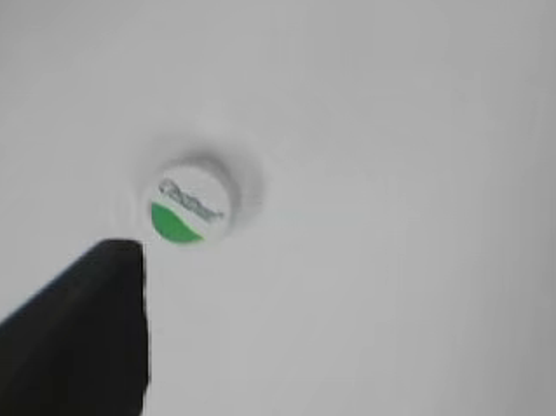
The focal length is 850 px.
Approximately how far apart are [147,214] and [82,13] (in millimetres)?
72

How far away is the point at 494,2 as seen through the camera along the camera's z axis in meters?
0.267

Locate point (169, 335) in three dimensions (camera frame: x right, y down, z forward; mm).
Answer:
(-37, 44, 310)

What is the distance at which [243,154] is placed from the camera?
29.2 cm

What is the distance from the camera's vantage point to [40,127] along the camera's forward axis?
11.95 inches

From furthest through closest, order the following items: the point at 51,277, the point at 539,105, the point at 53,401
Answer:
the point at 51,277 > the point at 539,105 > the point at 53,401

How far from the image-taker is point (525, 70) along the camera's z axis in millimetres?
270

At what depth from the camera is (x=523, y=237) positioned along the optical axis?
28.1 cm

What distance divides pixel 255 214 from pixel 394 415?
0.278ft

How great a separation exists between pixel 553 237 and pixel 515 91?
51 mm

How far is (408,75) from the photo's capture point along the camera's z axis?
0.277 m

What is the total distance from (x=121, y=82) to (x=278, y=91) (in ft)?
0.176

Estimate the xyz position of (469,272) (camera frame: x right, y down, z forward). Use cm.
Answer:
(6.5, 2.2, 28.7)

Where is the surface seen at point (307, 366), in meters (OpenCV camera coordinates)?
(0.011, 0.054, 0.304)

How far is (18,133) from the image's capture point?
305 mm

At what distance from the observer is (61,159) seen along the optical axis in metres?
0.305

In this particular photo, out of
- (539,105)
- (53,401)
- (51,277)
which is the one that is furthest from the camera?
(51,277)

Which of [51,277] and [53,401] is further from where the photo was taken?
[51,277]

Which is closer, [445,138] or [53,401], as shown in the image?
[53,401]

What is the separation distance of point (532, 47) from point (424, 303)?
0.308ft

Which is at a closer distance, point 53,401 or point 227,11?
point 53,401

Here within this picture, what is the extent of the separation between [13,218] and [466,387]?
16.7 centimetres

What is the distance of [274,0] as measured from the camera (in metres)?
0.279
